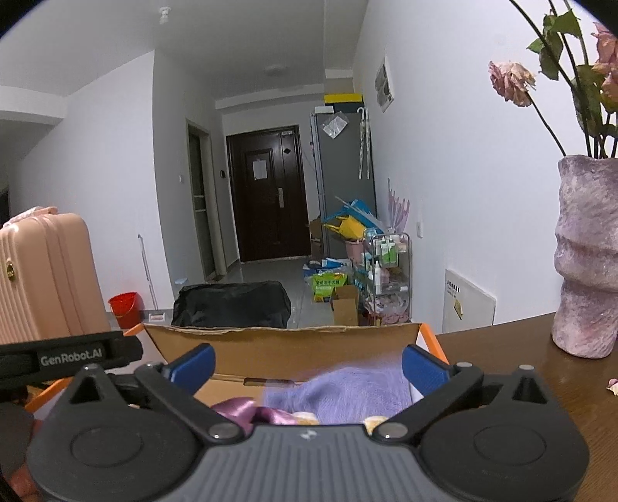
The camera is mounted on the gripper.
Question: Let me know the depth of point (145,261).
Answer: 2.39 meters.

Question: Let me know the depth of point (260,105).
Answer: 3.85 meters.

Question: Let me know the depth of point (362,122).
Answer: 2.45 meters.

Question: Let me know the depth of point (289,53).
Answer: 2.55 meters.

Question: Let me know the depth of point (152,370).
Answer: 0.08 meters.

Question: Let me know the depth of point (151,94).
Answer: 1.96 meters.

